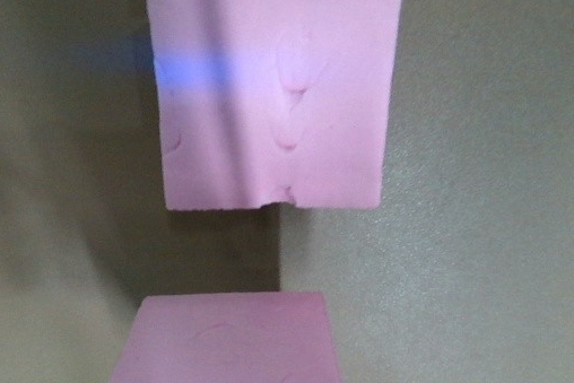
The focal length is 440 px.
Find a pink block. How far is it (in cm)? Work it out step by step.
Pixel: (275, 72)
Edges: (158, 97), (389, 97)
Apparent size = 389 - 158 = 231 px
Real size ≈ 5.8 cm
Distance = focal length × real size / apparent size = 440 × 5.8 / 231 = 11.0 cm
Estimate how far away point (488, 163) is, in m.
0.174
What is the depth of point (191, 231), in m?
0.188
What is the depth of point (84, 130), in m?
0.171
